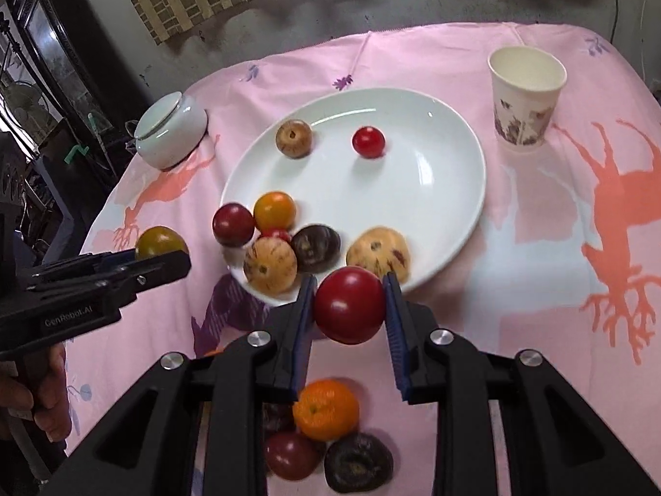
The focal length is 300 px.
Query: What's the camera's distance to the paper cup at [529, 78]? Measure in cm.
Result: 23 cm
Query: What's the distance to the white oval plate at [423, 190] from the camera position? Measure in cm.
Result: 26 cm
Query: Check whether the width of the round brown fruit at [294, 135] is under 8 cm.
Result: yep
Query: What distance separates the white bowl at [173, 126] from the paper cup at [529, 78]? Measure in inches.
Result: 19 in
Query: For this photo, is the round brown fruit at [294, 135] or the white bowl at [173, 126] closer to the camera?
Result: the round brown fruit
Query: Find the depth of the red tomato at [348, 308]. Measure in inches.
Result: 4 in
